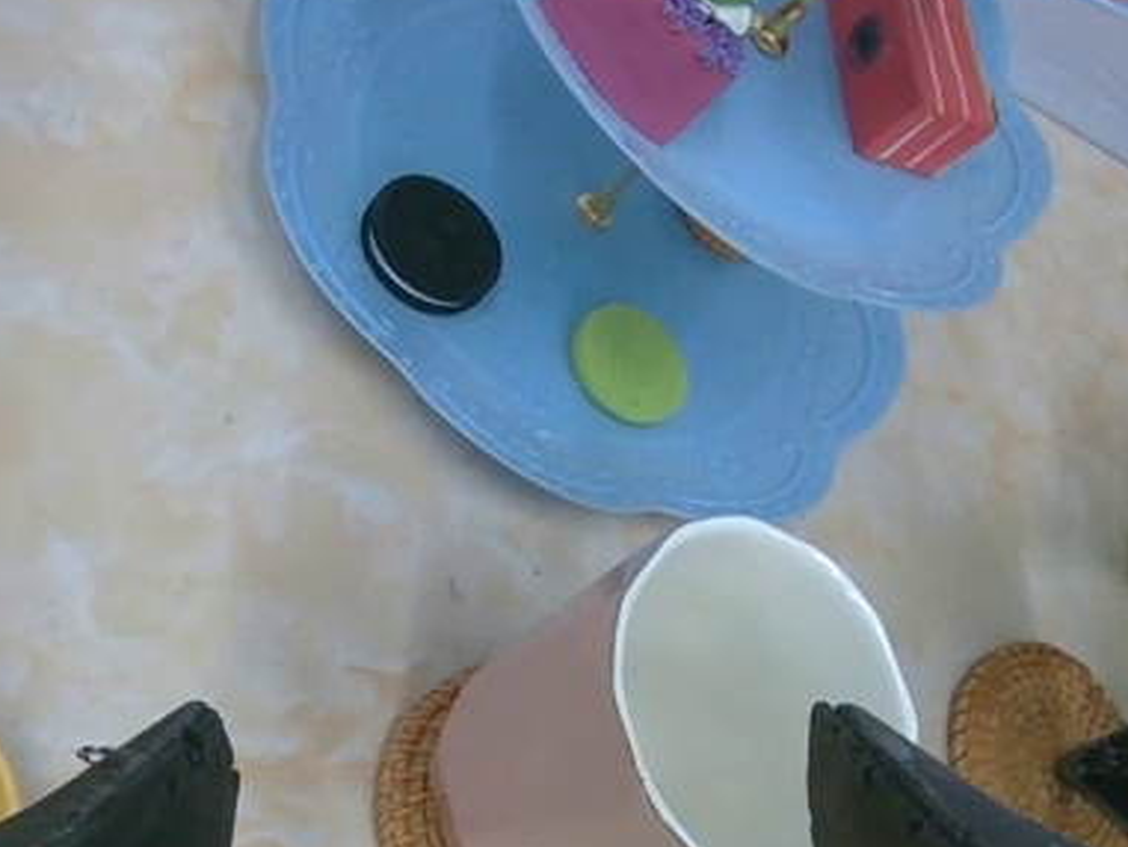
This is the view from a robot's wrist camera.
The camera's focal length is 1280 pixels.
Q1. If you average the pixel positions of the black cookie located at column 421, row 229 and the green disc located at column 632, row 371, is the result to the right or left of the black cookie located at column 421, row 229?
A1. Right

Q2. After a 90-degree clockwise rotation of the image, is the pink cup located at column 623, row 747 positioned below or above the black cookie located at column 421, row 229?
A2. Below

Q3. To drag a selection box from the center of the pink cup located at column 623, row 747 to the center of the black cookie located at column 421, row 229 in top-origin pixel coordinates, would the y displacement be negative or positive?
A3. Negative

